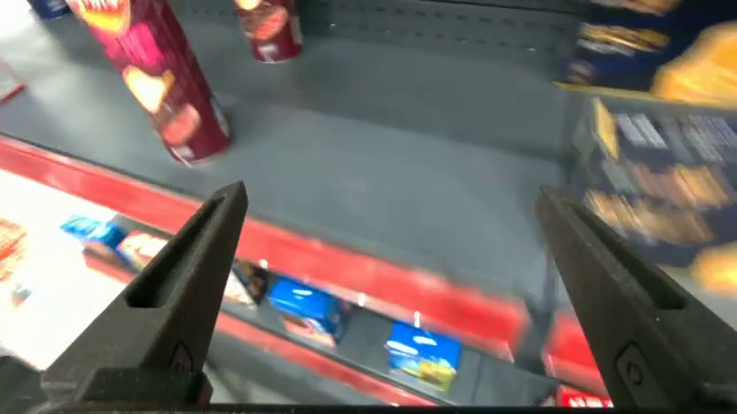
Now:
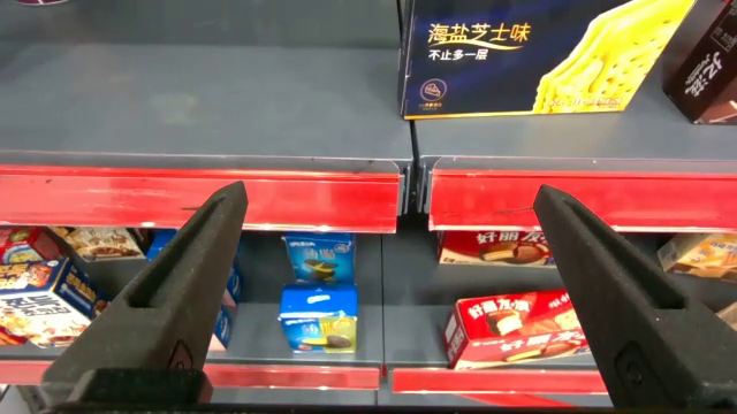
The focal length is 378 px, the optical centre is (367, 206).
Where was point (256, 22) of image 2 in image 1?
[424, 104]
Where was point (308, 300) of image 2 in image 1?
[414, 339]
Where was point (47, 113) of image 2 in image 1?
[258, 176]
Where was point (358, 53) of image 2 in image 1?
[513, 158]
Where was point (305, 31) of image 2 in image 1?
[467, 122]
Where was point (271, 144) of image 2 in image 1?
[416, 248]
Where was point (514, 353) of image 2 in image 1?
out of view
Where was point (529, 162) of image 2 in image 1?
hidden
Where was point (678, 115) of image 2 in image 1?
out of view
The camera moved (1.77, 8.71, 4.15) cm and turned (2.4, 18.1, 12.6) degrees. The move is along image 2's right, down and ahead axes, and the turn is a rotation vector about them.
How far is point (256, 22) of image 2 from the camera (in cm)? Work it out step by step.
In image 1: (424, 104)
Lens distortion: small
Without the rotation = (424, 104) rotated by (-2.4, -18.1, -12.6) degrees = (282, 123)
Shift in y = 123 - 22 = 101 px
Pixels from centre = 123 - 206 = -83 px
Depth = (focal length * move down - pixels from centre * move ahead) / shift = (378 * 8.71 - (-83) * 4.15) / 101 = (3292.38 - (-344.45)) / 101 = 3636.83 / 101 = 36.0 cm
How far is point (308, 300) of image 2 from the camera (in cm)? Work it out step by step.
In image 1: (414, 339)
Lens distortion: small
Without the rotation = (414, 339) rotated by (-2.4, -18.1, -12.6) degrees = (325, 356)
Shift in y = 356 - 300 = 56 px
Pixels from centre = 356 - 206 = 150 px
Depth = (focal length * move down - pixels from centre * move ahead) / shift = (378 * 8.71 - 150 * 4.15) / 56 = (3292.38 - 622.5) / 56 = 2669.88 / 56 = 47.7 cm
